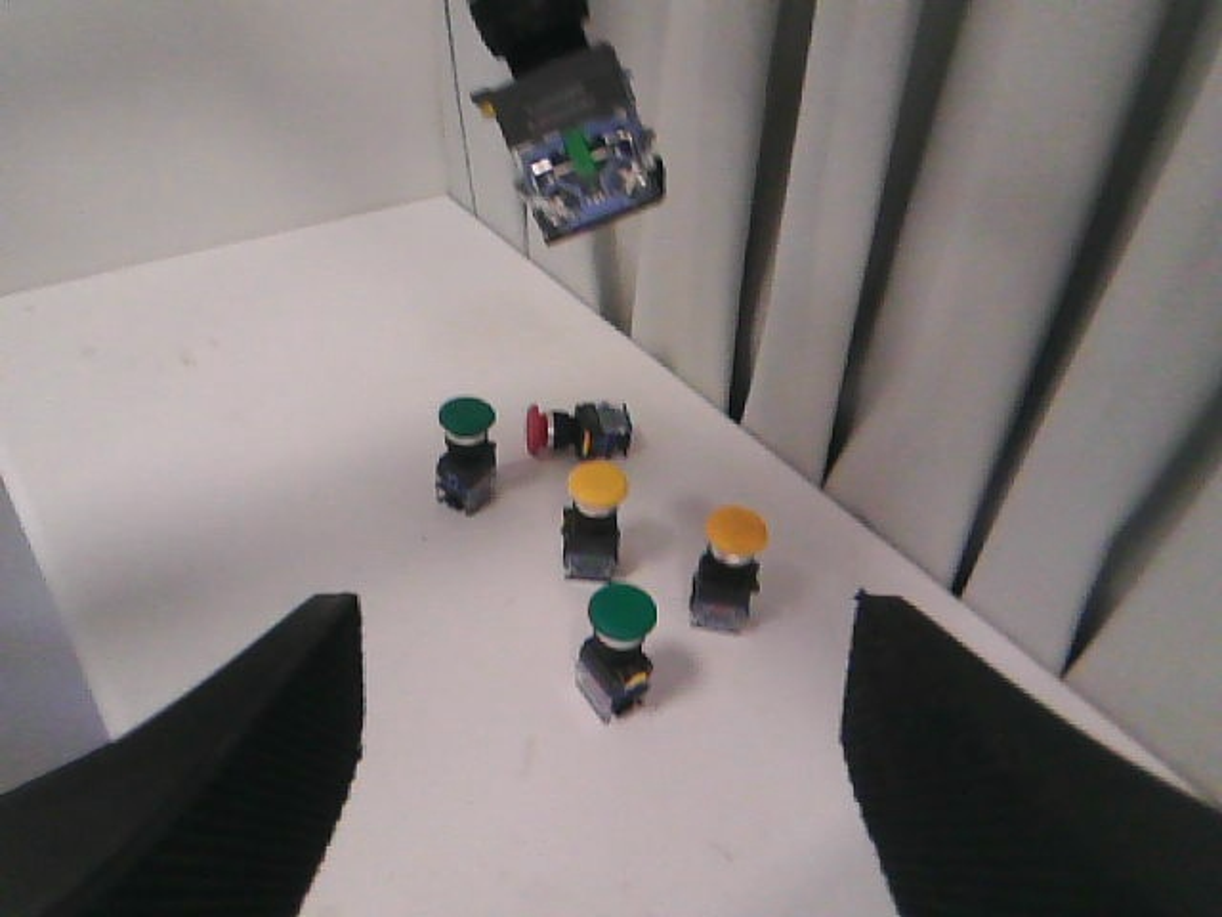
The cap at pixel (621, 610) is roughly 0.037 meters across.
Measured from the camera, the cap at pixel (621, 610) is 0.519 meters away.
